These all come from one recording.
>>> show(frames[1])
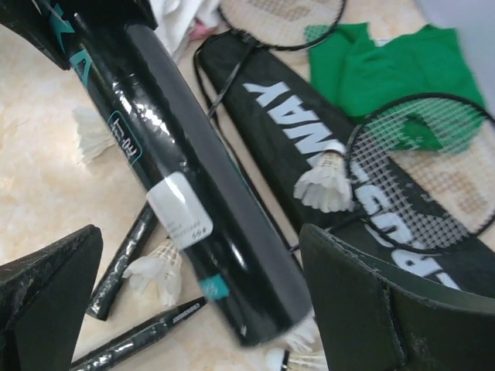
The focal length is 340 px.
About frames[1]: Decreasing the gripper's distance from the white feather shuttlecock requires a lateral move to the left.
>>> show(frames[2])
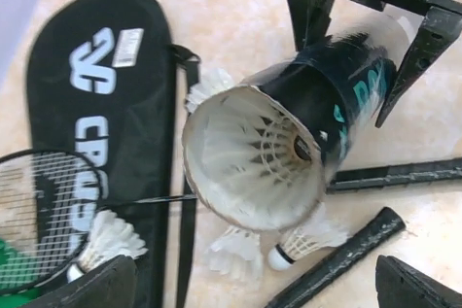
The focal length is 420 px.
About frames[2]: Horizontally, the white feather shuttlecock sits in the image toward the right.
